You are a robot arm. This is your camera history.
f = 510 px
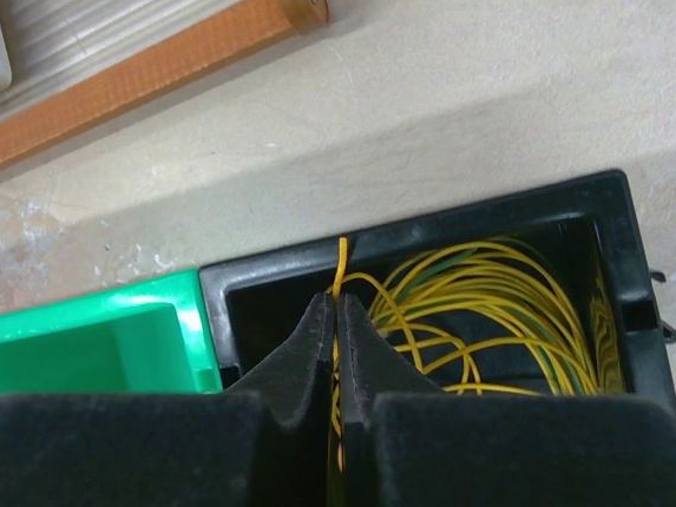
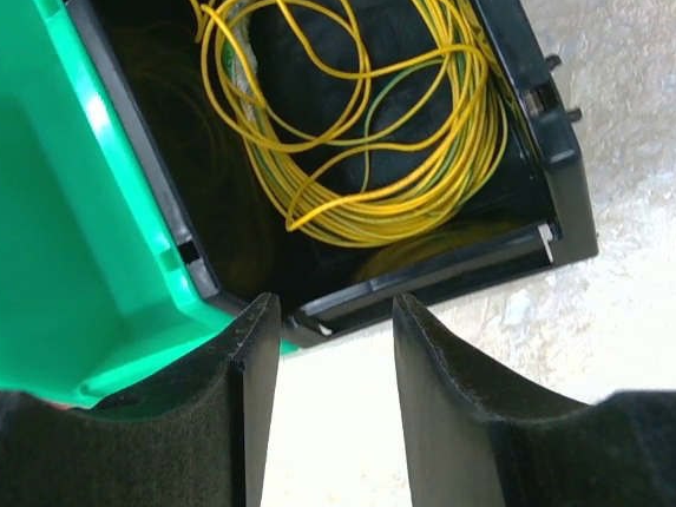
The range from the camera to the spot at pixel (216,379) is 3.3 in.
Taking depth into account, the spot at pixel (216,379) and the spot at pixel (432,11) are 6.4 in apart.
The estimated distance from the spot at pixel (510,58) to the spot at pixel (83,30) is 5.1 in.
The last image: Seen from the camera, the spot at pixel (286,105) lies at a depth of 8.7 in.
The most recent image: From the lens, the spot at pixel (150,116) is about 6.5 in away.
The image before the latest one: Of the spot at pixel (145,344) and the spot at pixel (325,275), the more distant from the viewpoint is the spot at pixel (145,344).
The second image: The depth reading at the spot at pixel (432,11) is 7.4 in.
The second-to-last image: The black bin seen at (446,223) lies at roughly 5.4 in from the camera.
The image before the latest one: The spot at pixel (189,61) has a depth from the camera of 8.6 in.
